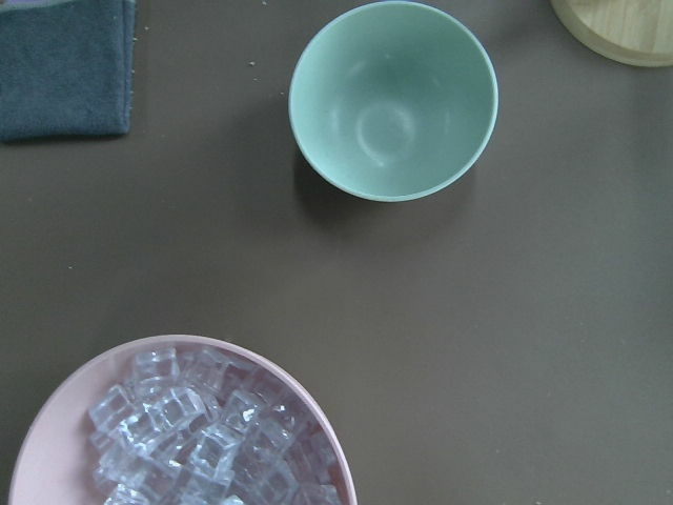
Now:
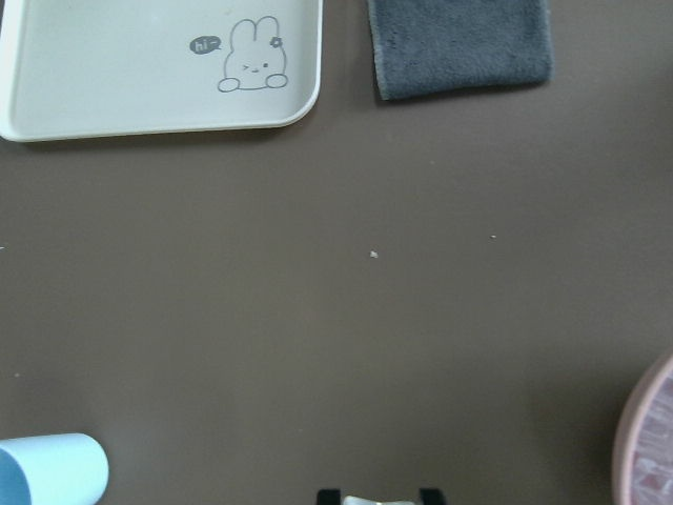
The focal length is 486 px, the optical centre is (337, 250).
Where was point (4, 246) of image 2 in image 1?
out of view
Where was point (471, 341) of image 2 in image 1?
[44, 356]
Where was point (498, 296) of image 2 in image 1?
[69, 318]
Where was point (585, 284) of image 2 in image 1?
[133, 310]
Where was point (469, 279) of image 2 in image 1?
[48, 303]
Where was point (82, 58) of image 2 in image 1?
out of view
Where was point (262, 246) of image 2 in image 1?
out of view
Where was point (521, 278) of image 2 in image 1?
[87, 303]
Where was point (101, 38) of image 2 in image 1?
out of view
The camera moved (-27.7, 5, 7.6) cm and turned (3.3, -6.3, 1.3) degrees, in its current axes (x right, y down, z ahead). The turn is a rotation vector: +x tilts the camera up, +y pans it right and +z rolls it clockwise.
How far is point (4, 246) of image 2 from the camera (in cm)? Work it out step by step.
Same point in image 1: out of view, so can't triangulate
Estimated depth ≈ 42.7 cm
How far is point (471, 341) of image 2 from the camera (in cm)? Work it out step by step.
Same point in image 1: (44, 356)
Lens distortion: small
Without the rotation = (44, 356) rotated by (-3.3, 6.3, -1.3) degrees = (112, 385)
Shift in x = 112 − 471 = -359 px
Pixels from centre = 112 − 337 = -225 px
Depth = (focal length × move right − pixels from centre × move ahead) ÷ shift = (486 × (-27.7) − (-225) × 7.6) ÷ (-359) = (-13462.2 − (-1710)) ÷ (-359) = -11752.2 ÷ (-359) = 32.7 cm
